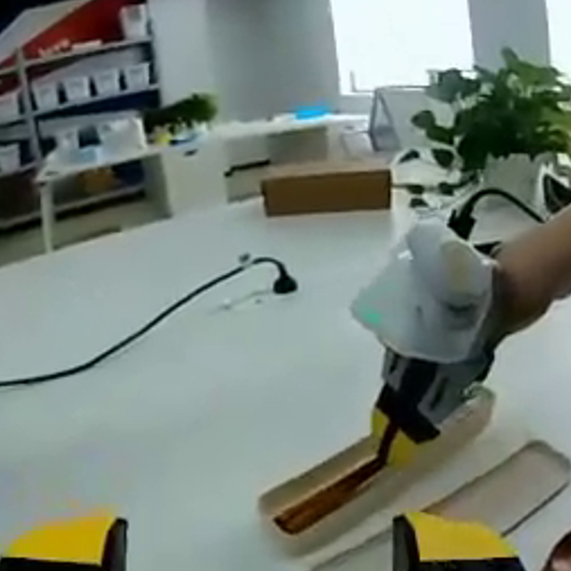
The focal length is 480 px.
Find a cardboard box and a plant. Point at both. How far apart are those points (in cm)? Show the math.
Cardboard box: pixel (330, 183), depth ≈ 107.1 cm
Plant: pixel (511, 109), depth ≈ 92.9 cm
Gap in the image plane ≈ 44.0 cm
Depth gap = 107.1 − 92.9 = 14.2 cm
Total distance = √(gap in the image plane² + depth gap²) = √(44.0² + 14.2²) = 46.2 cm
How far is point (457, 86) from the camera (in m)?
1.018
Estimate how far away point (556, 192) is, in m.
0.970
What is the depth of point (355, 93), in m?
4.524
